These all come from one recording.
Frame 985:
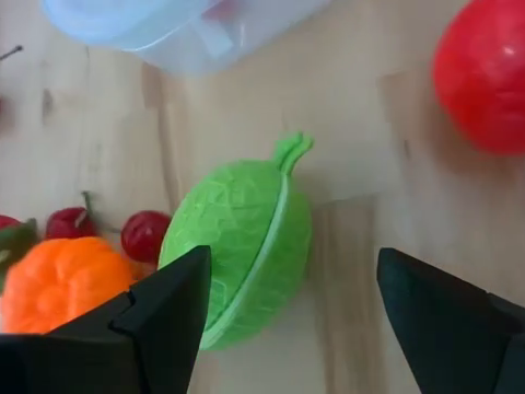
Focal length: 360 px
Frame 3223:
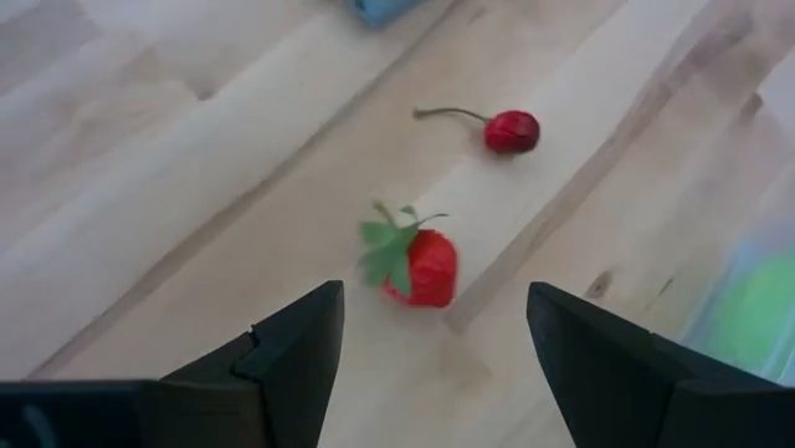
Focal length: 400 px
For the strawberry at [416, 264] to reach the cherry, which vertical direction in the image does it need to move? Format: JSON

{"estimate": "up"}

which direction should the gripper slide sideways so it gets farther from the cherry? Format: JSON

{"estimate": "left"}

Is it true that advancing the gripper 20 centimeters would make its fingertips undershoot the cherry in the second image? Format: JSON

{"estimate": false}

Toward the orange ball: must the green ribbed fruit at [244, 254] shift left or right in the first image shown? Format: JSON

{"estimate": "left"}

